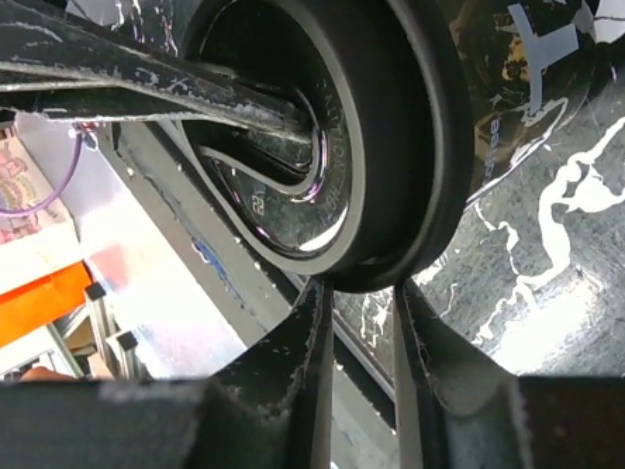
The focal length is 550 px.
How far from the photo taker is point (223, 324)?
547 mm

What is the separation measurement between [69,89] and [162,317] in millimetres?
603

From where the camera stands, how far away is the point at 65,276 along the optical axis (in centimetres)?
97.6

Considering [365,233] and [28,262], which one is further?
[28,262]

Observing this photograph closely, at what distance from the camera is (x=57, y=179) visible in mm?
874

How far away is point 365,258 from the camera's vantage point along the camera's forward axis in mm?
125

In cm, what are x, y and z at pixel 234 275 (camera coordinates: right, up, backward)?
(-6.4, -3.4, -47.3)

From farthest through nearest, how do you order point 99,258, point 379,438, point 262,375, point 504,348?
1. point 99,258
2. point 379,438
3. point 504,348
4. point 262,375

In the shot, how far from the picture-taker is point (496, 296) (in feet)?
0.807

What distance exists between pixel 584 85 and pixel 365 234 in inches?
3.93

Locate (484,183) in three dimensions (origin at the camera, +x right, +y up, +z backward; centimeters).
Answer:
(4.5, 1.3, -14.1)

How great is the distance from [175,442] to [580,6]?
17.1 centimetres

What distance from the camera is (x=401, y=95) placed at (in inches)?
4.05

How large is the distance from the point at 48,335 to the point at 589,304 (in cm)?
244.5

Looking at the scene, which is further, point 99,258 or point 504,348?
point 99,258

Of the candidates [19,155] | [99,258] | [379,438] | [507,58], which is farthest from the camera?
[19,155]

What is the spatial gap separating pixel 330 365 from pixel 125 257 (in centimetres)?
68.7

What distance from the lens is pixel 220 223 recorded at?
0.452 metres

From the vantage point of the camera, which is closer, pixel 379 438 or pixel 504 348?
pixel 504 348

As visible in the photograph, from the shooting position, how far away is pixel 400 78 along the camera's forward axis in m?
0.103

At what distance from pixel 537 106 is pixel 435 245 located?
0.055 metres

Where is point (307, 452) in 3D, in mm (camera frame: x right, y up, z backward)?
(0, -25, -64)

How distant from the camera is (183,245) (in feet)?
1.755
